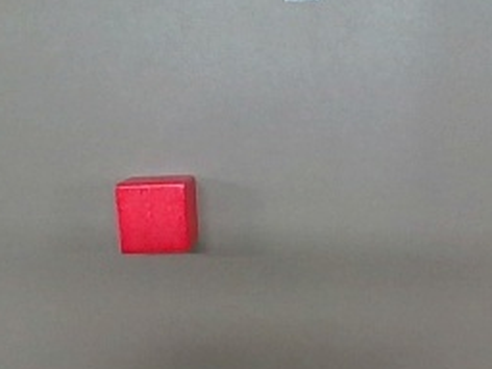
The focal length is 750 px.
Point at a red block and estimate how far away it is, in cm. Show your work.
Pixel: (156, 214)
Edges: (117, 218), (196, 213)
Span in the image = √((196 − 117)² + (218 − 213)²) = 79 px
Real span ≈ 5.5 cm
Distance from the camera = focal length × real span / span in the image = 750 × 5.5 / 79 = 52.2 cm
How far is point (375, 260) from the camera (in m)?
0.575
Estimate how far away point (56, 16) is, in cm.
53.7
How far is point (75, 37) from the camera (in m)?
0.541
